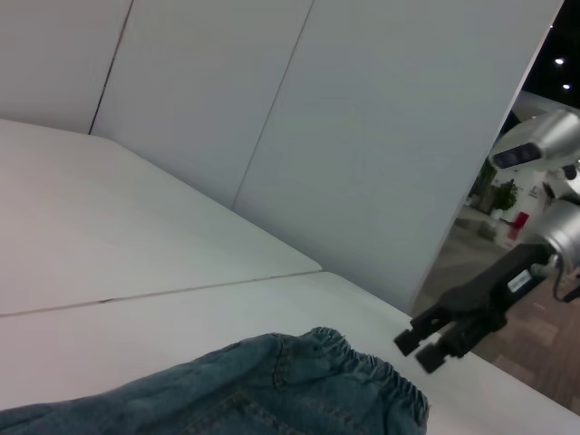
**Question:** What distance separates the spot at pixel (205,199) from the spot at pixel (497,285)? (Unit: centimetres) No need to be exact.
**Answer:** That's roughly 58 cm.

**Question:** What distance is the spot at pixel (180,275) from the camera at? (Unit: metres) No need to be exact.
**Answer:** Close to 0.62 m.

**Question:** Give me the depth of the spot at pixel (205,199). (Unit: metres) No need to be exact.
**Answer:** 0.98 m from the camera.

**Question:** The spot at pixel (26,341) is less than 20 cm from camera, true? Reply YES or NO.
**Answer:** NO

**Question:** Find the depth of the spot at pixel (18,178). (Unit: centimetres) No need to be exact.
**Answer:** 71 cm or so.

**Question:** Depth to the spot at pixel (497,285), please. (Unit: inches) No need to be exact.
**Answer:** That's 21 in.

